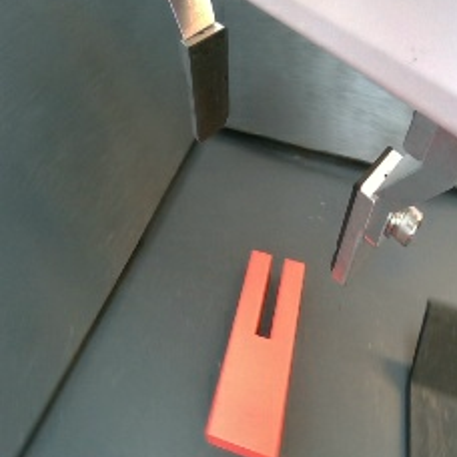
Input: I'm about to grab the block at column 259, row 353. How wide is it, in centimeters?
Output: 4.0 centimeters wide.
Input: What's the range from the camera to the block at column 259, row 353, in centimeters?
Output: The block at column 259, row 353 sits about 19.3 centimeters away.
